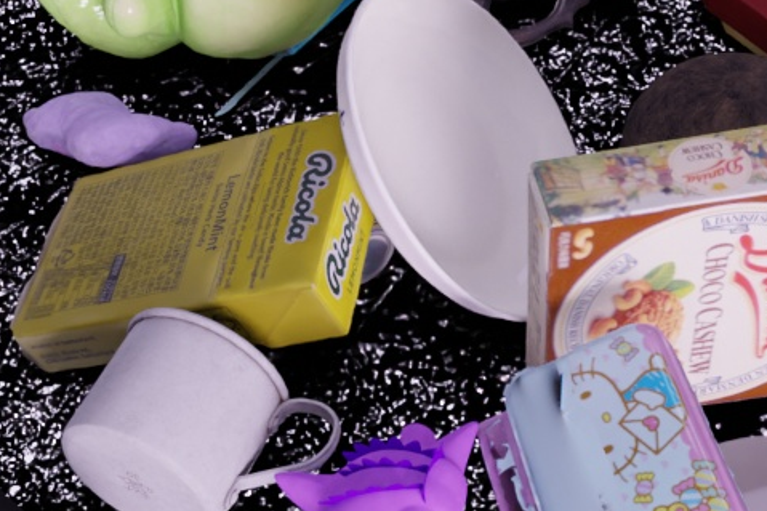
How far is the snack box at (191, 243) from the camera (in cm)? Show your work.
Edge pixels: (20, 297), (374, 220)
Physical size ≈ 18.1 cm
Apparent size = √((374 - 20)² + (297 - 220)²) = 362 px
Focal length ≈ 1470 px
Distance = focal length · physical size / apparent size = 1470 · 18.1 / 362 = 73.5 cm
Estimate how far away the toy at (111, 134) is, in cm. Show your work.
Edge pixels: (23, 116), (197, 139)
Physical size ≈ 9.8 cm
Apparent size = √((197 - 23)² + (139 - 116)²) = 176 px
Distance = focal length · physical size / apparent size = 1470 · 9.8 / 176 = 81.9 cm
